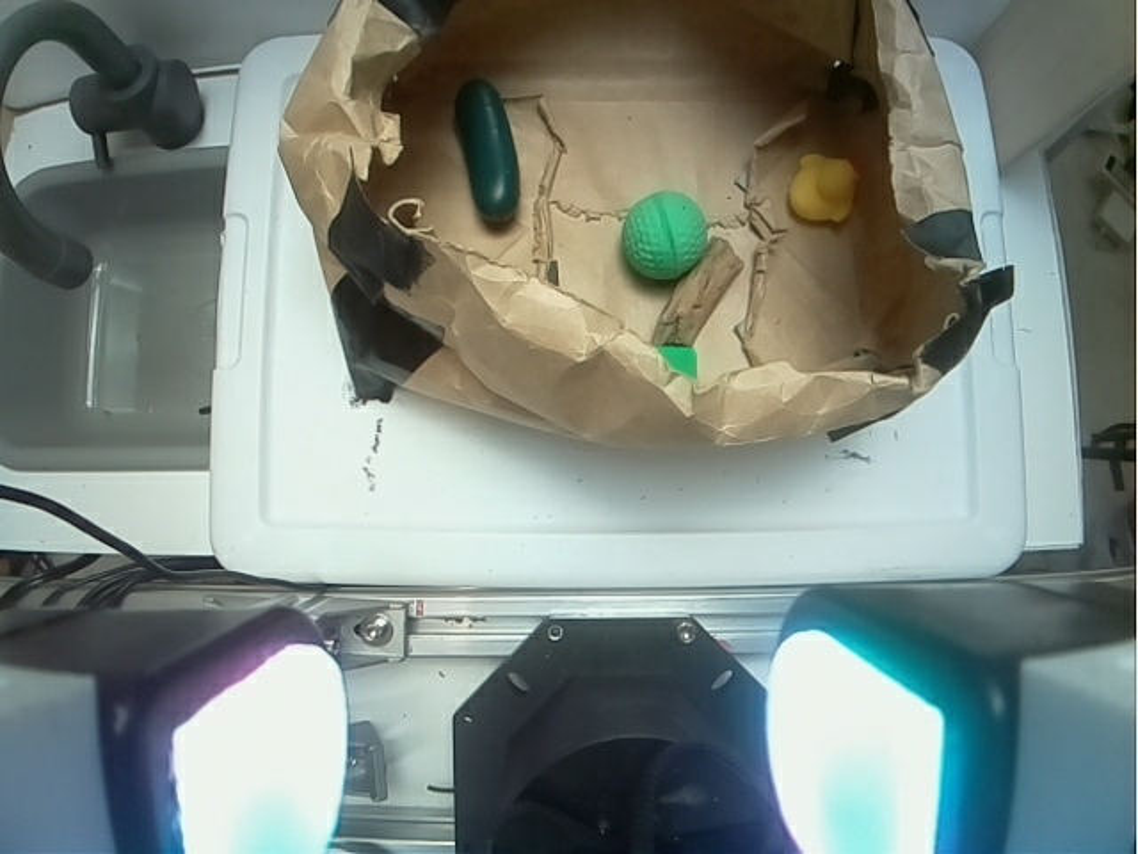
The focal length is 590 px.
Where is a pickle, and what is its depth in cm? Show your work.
Position in the image: (488, 150)
Edge pixels: (464, 158), (514, 146)
Apparent size = √((514 - 464)² + (158 - 146)²) = 51 px
Real size ≈ 2.5 cm
Distance = focal length × real size / apparent size = 590 × 2.5 / 51 = 28.9 cm
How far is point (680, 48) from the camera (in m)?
0.290
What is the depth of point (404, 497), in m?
0.287
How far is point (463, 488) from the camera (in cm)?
28.6
